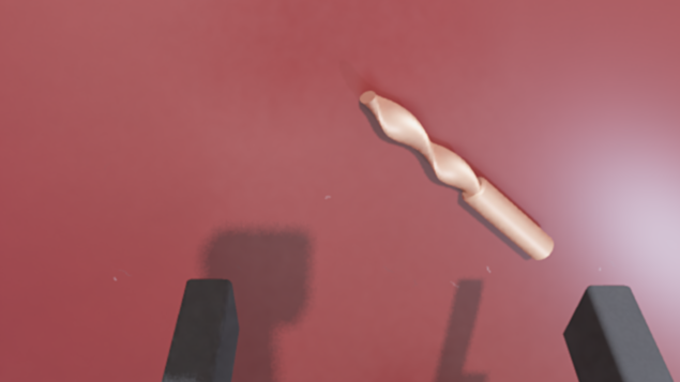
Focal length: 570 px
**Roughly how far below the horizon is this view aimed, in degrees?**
55°

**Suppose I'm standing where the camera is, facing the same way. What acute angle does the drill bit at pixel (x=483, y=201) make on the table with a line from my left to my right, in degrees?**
44°

